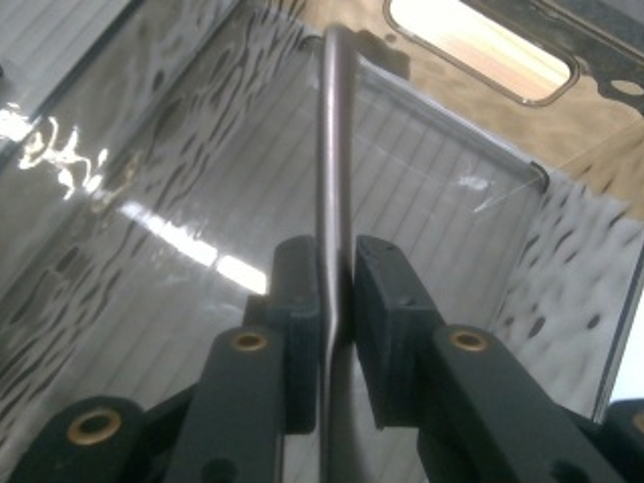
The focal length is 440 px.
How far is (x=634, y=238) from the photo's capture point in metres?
0.152

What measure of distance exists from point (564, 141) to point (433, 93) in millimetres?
67

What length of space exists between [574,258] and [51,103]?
0.623 feet

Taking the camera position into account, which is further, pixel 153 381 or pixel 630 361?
pixel 630 361

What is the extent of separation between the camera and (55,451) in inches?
1.93

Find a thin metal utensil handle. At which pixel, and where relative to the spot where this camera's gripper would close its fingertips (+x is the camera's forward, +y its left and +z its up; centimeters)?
[333, 151], offset (-2.4, 0.0, 2.5)

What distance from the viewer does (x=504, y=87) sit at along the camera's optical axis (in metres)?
0.207

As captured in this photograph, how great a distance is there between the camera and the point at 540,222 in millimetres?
221

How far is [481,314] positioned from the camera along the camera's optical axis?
0.685 feet

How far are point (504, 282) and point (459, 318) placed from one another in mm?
30

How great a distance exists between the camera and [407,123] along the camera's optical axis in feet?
0.748

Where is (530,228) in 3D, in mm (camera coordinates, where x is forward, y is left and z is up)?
(226, -104, 7)

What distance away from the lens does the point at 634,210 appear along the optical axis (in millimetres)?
160

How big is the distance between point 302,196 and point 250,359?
147 millimetres

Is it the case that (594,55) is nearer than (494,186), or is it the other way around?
(594,55)

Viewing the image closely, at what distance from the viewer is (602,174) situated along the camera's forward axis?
0.634ft

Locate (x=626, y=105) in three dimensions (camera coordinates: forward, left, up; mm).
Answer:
(189, -126, 56)

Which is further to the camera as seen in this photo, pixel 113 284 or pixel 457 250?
pixel 457 250
